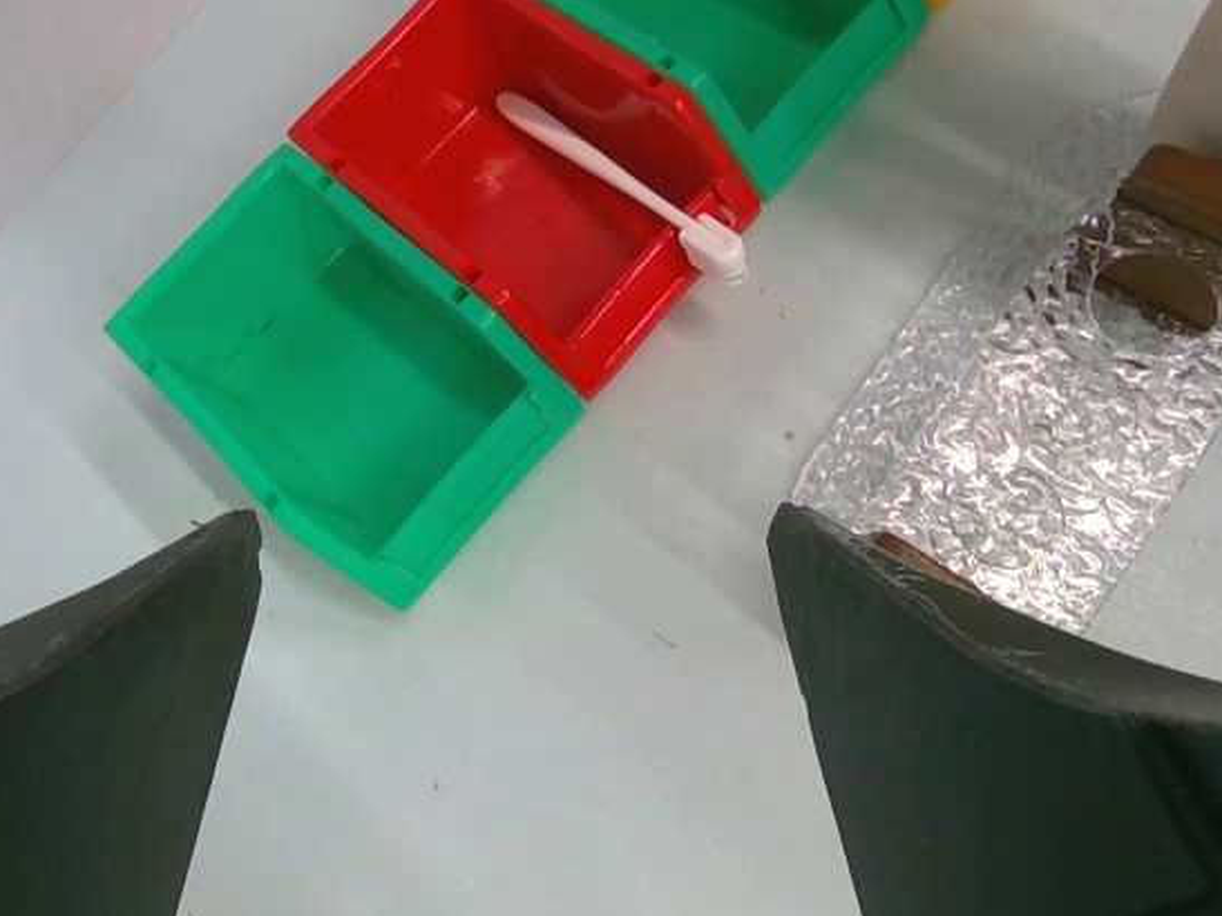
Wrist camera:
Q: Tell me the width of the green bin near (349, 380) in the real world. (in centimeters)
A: 12.0 centimeters
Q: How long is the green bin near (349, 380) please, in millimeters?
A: Probably 187 millimeters.
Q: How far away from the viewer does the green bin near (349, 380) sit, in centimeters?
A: It's 44.7 centimeters away.
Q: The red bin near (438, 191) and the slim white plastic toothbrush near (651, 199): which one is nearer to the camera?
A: The slim white plastic toothbrush is in front.
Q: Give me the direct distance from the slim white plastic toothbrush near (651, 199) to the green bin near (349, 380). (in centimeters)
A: My estimate is 17.7 centimeters.
